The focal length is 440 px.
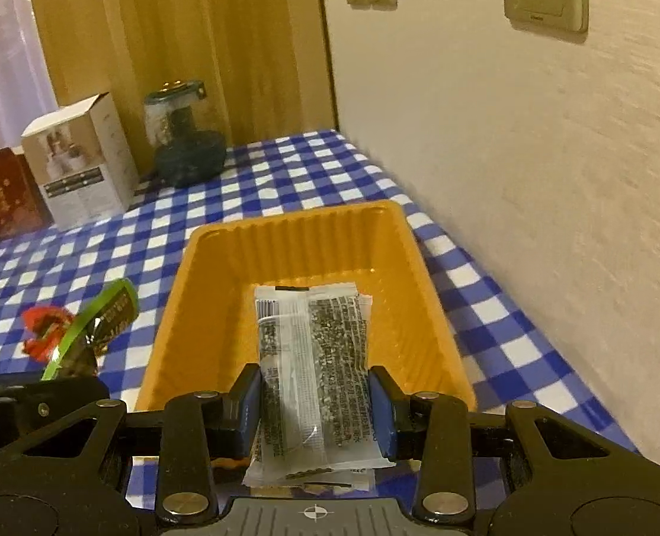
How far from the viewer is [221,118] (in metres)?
0.773

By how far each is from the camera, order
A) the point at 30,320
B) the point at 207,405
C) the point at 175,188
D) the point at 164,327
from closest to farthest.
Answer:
the point at 207,405 < the point at 164,327 < the point at 30,320 < the point at 175,188

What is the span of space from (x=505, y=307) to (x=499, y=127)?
0.536 ft

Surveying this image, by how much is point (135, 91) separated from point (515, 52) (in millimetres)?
647

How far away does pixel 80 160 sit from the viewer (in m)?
0.596

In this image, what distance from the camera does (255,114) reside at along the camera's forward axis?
78.7cm

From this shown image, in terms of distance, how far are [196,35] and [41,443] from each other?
2.528 ft

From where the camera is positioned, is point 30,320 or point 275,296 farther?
point 30,320

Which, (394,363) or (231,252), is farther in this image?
(231,252)

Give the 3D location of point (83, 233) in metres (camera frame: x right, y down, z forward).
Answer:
(-0.392, -0.055, 0.630)

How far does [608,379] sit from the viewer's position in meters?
0.284

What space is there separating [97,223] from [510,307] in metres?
0.612

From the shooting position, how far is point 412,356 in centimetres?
33.5

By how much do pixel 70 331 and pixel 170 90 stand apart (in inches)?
22.26

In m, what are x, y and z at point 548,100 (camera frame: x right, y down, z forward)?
(0.161, -0.122, 0.280)

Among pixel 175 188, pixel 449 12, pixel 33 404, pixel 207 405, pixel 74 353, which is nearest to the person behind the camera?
pixel 207 405

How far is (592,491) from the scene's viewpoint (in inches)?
2.16

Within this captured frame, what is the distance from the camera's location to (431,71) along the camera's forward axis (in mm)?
441

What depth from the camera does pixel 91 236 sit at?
61.8cm

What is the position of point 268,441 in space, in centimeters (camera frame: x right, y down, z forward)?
(-1.8, 5.3, 12.7)

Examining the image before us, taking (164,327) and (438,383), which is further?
(164,327)

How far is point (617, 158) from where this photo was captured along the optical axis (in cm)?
23.2

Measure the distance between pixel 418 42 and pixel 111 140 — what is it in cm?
49.5
